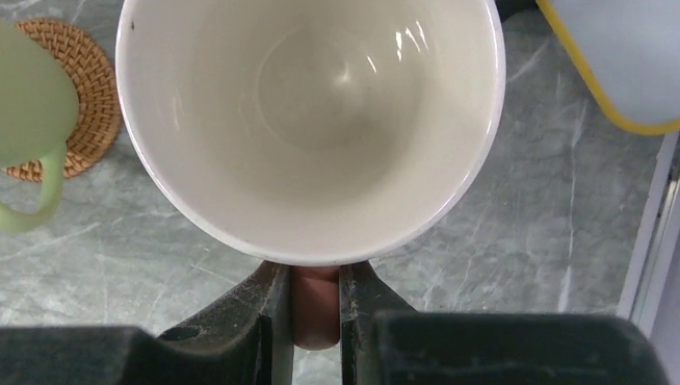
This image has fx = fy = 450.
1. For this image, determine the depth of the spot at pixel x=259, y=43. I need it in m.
The distance between the lens and the spot at pixel x=259, y=43 is 0.129 meters.
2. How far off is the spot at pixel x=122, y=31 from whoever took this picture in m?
Measured from the camera, the spot at pixel x=122, y=31 is 0.089 meters away.
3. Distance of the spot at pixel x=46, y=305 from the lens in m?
Measured from the camera, the spot at pixel x=46, y=305 is 0.284 meters away.
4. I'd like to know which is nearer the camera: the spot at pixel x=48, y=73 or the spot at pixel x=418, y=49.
Out of the spot at pixel x=48, y=73 and the spot at pixel x=418, y=49, closest to the camera is the spot at pixel x=418, y=49.
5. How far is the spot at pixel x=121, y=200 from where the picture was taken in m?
The spot at pixel x=121, y=200 lies at roughly 0.284 meters from the camera.
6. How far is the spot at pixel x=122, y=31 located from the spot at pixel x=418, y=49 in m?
distance from the spot at pixel x=122, y=31 to the spot at pixel x=418, y=49 is roughly 0.070 meters
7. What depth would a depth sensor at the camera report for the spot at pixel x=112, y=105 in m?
The camera sees the spot at pixel x=112, y=105 at a depth of 0.277 meters.
